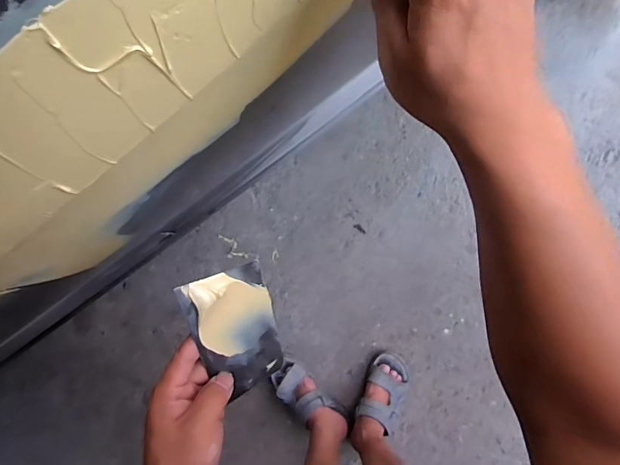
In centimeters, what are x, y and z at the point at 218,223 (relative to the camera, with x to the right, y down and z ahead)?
(-25.4, -2.5, 116.5)

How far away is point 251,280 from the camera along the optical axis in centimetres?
35.7

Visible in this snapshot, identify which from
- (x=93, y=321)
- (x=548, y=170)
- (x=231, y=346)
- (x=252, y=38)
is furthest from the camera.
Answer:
(x=93, y=321)

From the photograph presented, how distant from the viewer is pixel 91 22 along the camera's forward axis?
0.22 meters

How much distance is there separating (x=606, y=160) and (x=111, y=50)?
1.13m

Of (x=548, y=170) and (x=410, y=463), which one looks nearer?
(x=548, y=170)

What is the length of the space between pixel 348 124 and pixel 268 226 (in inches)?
13.23

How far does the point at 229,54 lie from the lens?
0.27 m

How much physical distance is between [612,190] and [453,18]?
3.359 feet

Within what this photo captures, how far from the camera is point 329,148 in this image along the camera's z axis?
1109 millimetres

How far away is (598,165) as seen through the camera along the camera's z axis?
1032mm

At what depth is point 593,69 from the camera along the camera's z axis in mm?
1044

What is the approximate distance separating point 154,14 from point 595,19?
1.17 meters

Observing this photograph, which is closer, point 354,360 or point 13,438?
point 354,360

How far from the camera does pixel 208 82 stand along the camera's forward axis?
287mm

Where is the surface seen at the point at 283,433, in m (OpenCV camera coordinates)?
(-0.074, 0.554, 1.171)

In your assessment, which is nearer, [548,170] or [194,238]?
[548,170]

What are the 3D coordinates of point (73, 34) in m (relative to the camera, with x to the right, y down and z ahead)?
(-0.124, -0.104, 0.216)

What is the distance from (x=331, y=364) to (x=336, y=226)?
1.166ft

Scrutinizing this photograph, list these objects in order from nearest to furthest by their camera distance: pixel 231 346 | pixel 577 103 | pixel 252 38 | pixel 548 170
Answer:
pixel 548 170 < pixel 252 38 < pixel 231 346 < pixel 577 103

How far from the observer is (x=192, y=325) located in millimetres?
334

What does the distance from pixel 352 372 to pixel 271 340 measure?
775 mm

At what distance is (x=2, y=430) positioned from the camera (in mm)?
1255
